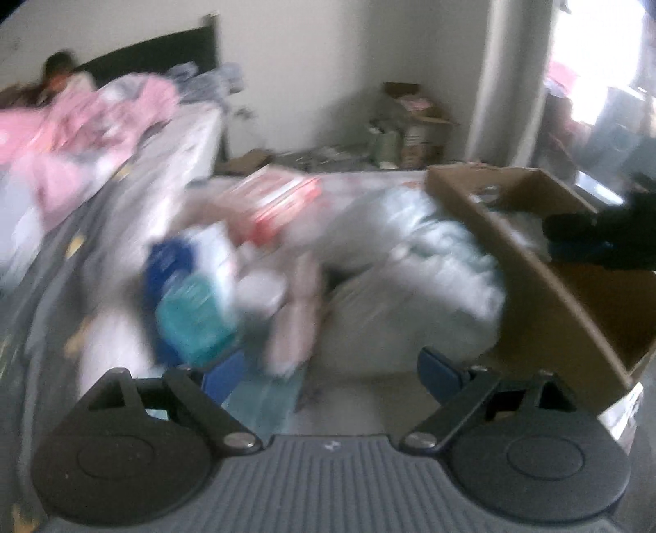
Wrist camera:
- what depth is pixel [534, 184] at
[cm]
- 47.7 cm
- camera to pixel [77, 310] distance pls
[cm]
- 25.8 cm
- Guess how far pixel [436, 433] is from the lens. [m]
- 0.063 m
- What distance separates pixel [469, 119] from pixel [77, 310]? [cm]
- 179.7 cm
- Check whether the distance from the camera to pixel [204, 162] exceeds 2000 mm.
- nope
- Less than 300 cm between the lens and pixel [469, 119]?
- yep
